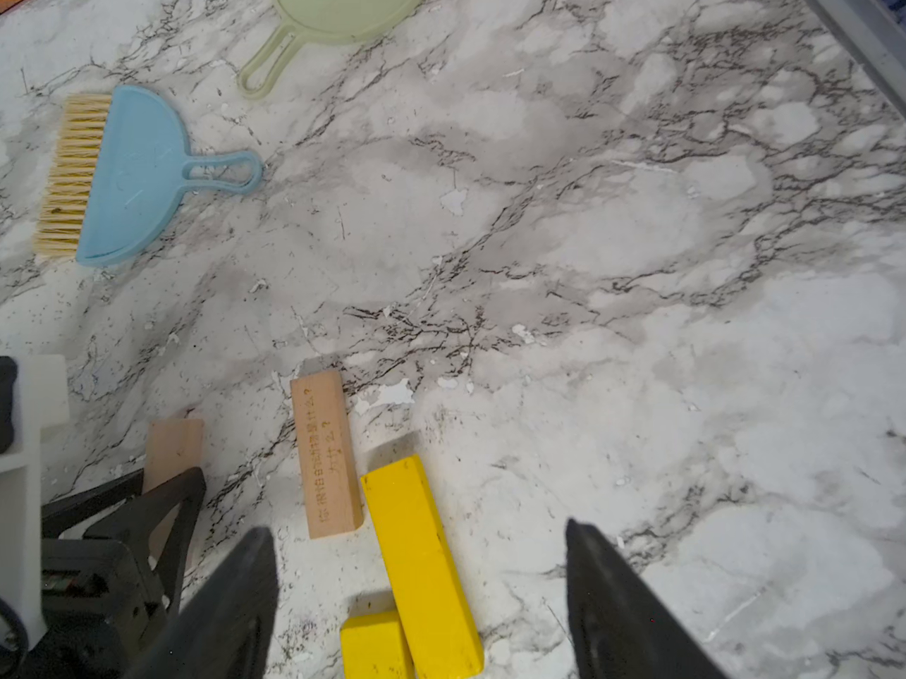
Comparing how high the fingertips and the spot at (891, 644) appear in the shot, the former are higher.
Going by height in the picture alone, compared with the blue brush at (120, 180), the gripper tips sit lower.
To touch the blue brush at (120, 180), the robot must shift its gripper 0.196 meters to the left, 0.006 meters up and 0.249 meters forward.
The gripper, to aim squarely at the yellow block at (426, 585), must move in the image down.
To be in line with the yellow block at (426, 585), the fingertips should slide 0.007 meters to the right.
